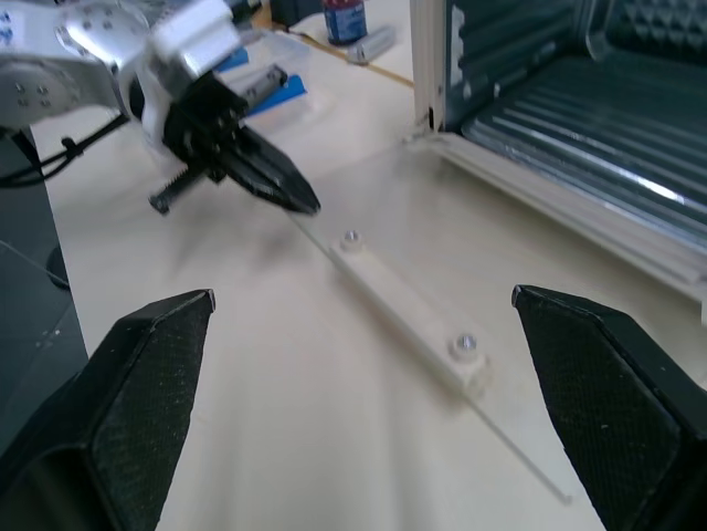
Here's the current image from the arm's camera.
Question: Say which is more distant from the camera: the spot at (x=187, y=28) or the spot at (x=138, y=47).
Answer: The spot at (x=138, y=47).

Question: Estimate the distance that separates the spot at (x=138, y=47) and the spot at (x=516, y=87). Report lengths in cm.
Answer: About 28.4 centimetres.

Question: Which one is more in the foreground, the spot at (x=525, y=322) or the spot at (x=623, y=64)?
Answer: The spot at (x=525, y=322).

Question: When you look at this picture and think about how far things are from the camera, which would you say is nearer, the spot at (x=338, y=92) or the spot at (x=516, y=87)?
Answer: The spot at (x=516, y=87).

Question: Now find how far the spot at (x=623, y=64) is from the spot at (x=263, y=284). Report lengths in cm.
Answer: About 34.6 centimetres.

